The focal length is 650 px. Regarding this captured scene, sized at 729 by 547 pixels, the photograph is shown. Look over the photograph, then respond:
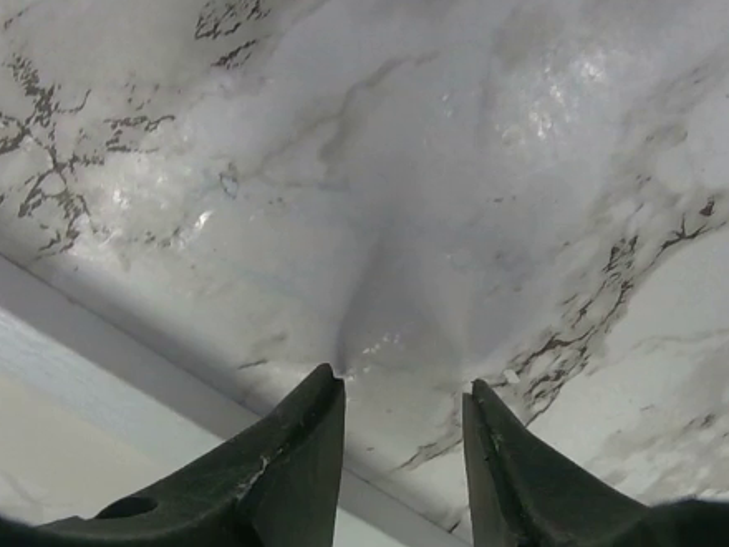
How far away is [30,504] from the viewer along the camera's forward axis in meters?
0.174

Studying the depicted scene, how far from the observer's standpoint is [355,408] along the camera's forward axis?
6.39 inches

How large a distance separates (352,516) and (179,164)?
0.096 meters

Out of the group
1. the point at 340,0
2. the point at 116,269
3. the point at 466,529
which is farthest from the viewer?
the point at 466,529

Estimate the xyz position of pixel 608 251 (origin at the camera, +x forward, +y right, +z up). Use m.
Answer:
(0.145, 0.056, 0.005)

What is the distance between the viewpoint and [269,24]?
12.6 cm

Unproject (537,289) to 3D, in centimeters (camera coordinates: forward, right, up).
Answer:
(14.9, 4.1, -0.4)

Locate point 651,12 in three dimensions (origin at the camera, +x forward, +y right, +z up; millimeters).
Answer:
(125, 56, 51)

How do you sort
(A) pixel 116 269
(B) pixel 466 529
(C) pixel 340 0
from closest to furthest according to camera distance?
(C) pixel 340 0
(A) pixel 116 269
(B) pixel 466 529

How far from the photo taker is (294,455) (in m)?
0.104

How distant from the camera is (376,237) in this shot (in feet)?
0.472

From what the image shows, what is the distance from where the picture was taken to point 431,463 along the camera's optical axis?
0.170m

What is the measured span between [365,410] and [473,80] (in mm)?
83

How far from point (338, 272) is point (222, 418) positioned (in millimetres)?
44

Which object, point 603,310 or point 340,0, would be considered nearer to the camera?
point 340,0

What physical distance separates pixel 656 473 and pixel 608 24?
0.120 m

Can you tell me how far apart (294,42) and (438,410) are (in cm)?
9.2

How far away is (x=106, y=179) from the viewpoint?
13.9 centimetres

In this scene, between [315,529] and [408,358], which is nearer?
[315,529]

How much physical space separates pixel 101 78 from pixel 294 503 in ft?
0.287

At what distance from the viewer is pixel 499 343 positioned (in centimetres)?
15.5

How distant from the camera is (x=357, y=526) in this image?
0.167 m

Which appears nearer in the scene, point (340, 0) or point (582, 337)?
point (340, 0)
